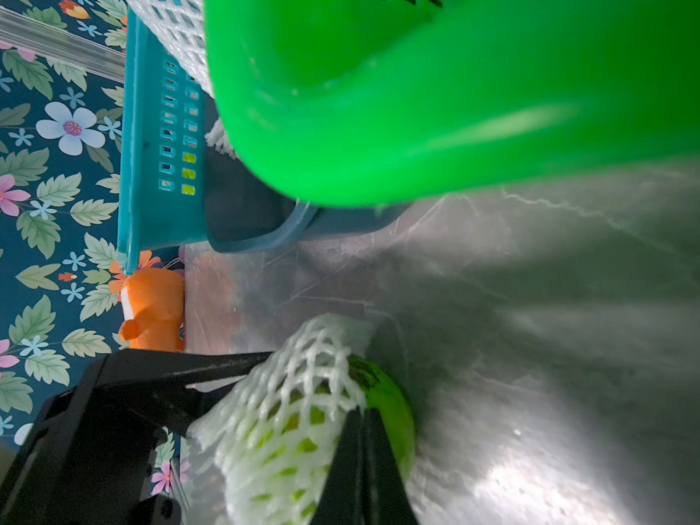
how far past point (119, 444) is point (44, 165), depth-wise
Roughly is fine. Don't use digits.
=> Three hundred eighty-nine millimetres
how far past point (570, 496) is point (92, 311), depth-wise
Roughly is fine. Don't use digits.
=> Four hundred seventy-one millimetres
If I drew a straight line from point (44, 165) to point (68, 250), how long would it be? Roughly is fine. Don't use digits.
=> One hundred forty-four millimetres
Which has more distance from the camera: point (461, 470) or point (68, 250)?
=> Point (68, 250)
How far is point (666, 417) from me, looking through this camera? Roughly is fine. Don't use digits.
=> Seventy-nine millimetres
